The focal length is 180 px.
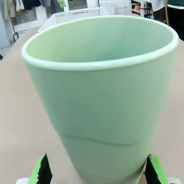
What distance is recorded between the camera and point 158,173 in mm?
101

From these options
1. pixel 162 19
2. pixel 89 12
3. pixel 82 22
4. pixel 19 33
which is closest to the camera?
pixel 82 22

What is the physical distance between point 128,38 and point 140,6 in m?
2.971

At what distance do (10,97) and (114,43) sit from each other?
0.968ft

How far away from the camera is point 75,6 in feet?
11.754

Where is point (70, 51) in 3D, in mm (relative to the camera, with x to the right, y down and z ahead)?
(-14, -27, 117)

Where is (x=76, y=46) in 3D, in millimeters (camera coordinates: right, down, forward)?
(-10, -31, 118)

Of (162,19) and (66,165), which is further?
(162,19)

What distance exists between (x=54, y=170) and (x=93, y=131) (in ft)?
0.492

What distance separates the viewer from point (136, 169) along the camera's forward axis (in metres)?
0.117

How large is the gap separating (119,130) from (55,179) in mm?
149

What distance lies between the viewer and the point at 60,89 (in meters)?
0.068

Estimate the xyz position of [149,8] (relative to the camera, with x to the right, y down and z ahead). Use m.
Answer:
(0.902, -1.337, 2.523)

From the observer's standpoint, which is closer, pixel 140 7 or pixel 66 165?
pixel 66 165

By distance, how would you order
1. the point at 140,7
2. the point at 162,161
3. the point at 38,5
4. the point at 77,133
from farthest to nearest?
the point at 38,5
the point at 140,7
the point at 162,161
the point at 77,133

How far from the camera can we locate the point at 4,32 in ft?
10.977

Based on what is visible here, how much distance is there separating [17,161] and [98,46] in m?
0.188

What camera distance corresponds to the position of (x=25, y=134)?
0.253 meters

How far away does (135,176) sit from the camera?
13.0cm

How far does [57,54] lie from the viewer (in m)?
0.112

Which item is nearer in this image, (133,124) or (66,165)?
(133,124)

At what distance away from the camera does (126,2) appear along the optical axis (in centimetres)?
367.4

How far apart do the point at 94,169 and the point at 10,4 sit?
3917 millimetres
